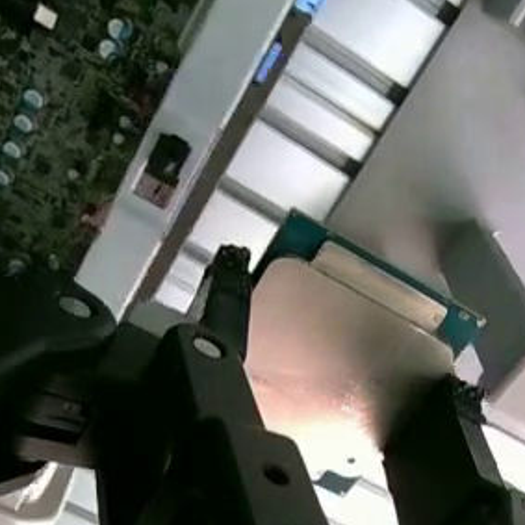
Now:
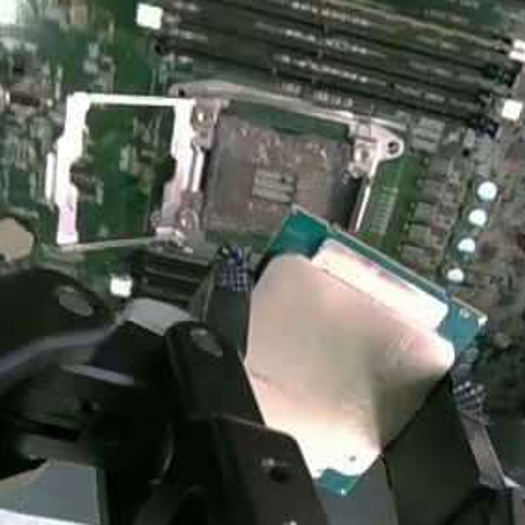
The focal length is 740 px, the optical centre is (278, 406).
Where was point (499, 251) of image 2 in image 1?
[54, 169]
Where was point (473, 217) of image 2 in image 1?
[18, 122]
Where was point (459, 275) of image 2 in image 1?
[5, 180]
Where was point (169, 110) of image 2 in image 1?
out of view
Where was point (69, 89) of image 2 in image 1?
out of view
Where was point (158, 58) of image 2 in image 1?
out of view
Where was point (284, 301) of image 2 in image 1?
moved
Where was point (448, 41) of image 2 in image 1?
out of view
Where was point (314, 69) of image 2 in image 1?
out of view
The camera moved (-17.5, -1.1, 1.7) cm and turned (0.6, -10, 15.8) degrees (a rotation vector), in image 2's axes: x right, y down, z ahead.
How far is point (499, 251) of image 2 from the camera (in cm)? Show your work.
In image 1: (54, 169)
Lens distortion: small
With the camera's turn undone = (54, 169) rotated by (-0.6, 10, -15.8) degrees = (136, 237)
Shift in x = 136 − 499 = -363 px
Pixels from centre = 136 − 278 = -142 px
Depth = (focal length × move right − pixels from centre × move ahead) ÷ shift = (740 × (-17.5) − (-142) × 1.7) ÷ (-363) = (-12950 − (-241.4)) ÷ (-363) = -12708.6 ÷ (-363) = 35.0 cm
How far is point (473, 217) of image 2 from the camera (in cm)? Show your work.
In image 1: (18, 122)
Lens distortion: small
With the camera's turn undone = (18, 122) rotated by (-0.6, 10, -15.8) degrees = (94, 205)
Shift in x = 94 − 473 = -379 px
Pixels from centre = 94 − 278 = -184 px
Depth = (focal length × move right − pixels from centre × move ahead) ÷ shift = (740 × (-17.5) − (-184) × 1.7) ÷ (-379) = (-12950 − (-312.8)) ÷ (-379) = -12637.2 ÷ (-379) = 33.3 cm
